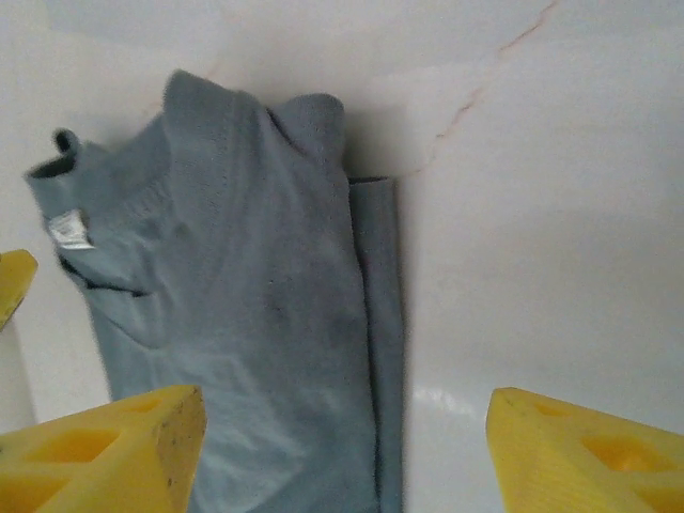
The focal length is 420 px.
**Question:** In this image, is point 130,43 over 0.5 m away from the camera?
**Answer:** No

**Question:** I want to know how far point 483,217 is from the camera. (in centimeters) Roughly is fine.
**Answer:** It's roughly 13 cm from the lens.

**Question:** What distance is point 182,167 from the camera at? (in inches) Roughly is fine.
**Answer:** 6 in.

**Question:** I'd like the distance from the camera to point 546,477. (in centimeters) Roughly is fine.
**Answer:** Roughly 7 cm.

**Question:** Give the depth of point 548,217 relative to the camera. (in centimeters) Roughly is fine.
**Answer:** I'd say 12 cm.

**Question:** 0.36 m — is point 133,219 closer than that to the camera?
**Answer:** Yes

